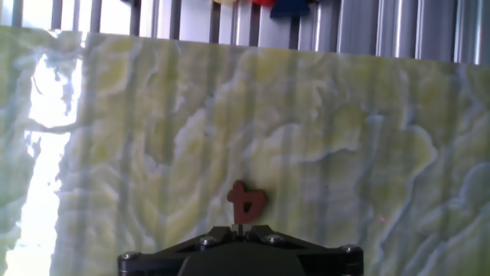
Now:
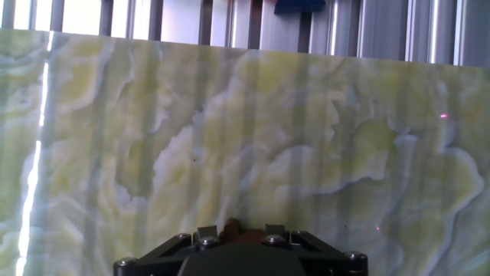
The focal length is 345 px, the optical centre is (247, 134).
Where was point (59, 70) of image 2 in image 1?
[97, 64]
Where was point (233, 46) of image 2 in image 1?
[237, 44]
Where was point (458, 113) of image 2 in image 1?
[417, 98]
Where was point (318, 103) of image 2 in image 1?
[305, 89]
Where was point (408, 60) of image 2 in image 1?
[377, 55]
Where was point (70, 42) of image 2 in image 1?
[106, 41]
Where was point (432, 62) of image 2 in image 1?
[396, 56]
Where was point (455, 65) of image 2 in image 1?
[416, 59]
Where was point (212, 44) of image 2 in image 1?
[220, 42]
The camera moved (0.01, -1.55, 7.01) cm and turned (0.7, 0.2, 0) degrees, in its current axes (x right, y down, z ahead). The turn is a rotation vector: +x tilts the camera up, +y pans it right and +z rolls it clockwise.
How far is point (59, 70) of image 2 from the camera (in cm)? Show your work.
Match in image 1: (97, 64)
Lens distortion: small
Corrected for the turn = (97, 64) rotated by (-0.7, -0.2, 0) degrees = (96, 68)
Disparity in x = 96 − 59 = 37 px
Pixels from centre = 96 − 247 = -151 px
Depth = (focal length × move right − pixels from centre × move ahead) ÷ disparity = (345 × 0.01 − (-151) × 7.01) ÷ 37 = (3.45 − (-1058.51)) ÷ 37 = 1061.96 ÷ 37 = 28.7 cm
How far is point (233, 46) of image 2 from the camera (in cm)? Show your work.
Match in image 1: (237, 44)
Lens distortion: small
Corrected for the turn = (237, 44) rotated by (-0.7, -0.2, 0) degrees = (236, 48)
Disparity in x = 236 − 233 = 3 px, too small to triangulate
Estimated depth ≈ 28.0 cm
